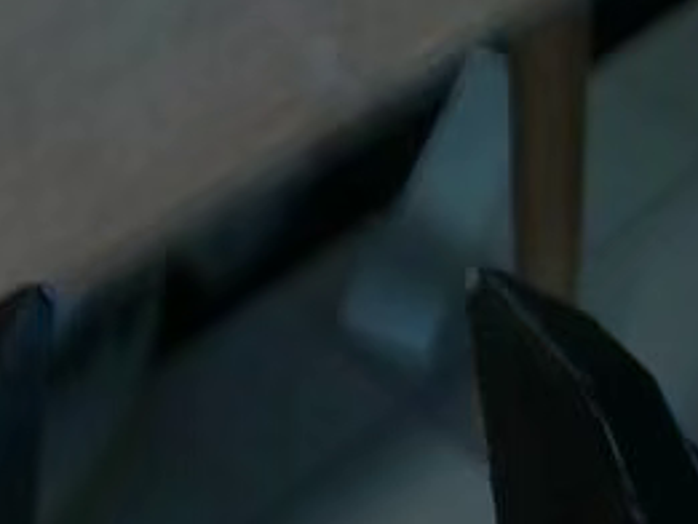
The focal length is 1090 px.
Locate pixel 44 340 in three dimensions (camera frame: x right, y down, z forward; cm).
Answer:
(-3.0, 0.8, 10.6)

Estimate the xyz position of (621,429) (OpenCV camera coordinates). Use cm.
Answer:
(2.0, 1.2, 8.6)

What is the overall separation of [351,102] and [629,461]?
0.26 metres

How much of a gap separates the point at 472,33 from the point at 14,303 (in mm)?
283

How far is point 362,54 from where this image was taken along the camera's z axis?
1.144 ft

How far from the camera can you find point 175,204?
0.30m

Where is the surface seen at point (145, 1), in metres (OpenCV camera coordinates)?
(-0.067, -0.087, 0.353)

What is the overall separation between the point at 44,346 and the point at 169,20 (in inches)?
10.23

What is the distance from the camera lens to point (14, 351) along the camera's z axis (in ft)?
0.31

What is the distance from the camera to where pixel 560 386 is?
0.09 m

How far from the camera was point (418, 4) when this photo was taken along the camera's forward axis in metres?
0.37

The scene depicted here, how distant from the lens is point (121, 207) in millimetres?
297

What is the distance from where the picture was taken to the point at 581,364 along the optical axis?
92 mm

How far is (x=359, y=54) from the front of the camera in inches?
13.72

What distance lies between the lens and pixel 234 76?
0.34 meters
